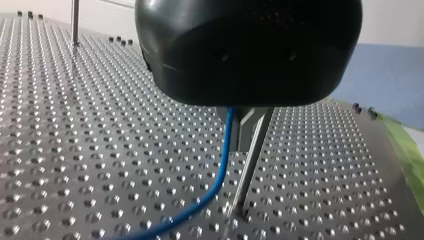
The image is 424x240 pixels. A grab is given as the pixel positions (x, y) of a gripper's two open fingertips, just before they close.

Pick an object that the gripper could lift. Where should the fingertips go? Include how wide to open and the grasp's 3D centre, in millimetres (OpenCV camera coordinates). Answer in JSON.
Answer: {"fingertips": [[197, 207], [229, 174]], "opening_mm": 57, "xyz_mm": [0, 47, 238]}

